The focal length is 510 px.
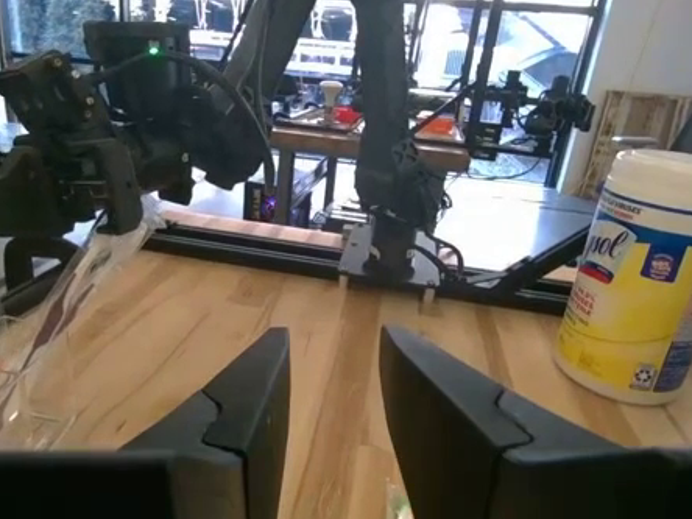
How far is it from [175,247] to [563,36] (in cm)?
419.7

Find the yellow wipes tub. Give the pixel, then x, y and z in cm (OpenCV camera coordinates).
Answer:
(664, 270), at (25.2, 0.9, 42.8)

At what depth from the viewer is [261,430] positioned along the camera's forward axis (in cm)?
6.6

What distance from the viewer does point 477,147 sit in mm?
2097

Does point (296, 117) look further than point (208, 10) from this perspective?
No

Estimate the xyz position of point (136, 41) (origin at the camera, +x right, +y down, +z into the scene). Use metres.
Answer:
(-0.149, -0.156, 0.344)

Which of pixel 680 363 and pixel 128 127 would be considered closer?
pixel 128 127

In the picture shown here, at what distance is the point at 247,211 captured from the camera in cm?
244.6

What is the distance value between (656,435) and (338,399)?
261mm

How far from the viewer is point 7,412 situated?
308mm

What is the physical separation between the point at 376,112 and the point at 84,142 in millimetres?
357

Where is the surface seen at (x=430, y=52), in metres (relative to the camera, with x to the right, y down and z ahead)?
(0.609, -1.513, 3.749)

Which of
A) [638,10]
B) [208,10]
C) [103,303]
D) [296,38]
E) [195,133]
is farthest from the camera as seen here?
[208,10]

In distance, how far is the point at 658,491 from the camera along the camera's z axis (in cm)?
3.9

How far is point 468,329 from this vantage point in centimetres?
57.1

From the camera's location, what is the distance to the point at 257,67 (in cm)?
42.5

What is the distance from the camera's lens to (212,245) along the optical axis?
68.2 cm

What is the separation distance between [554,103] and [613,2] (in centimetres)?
267.4
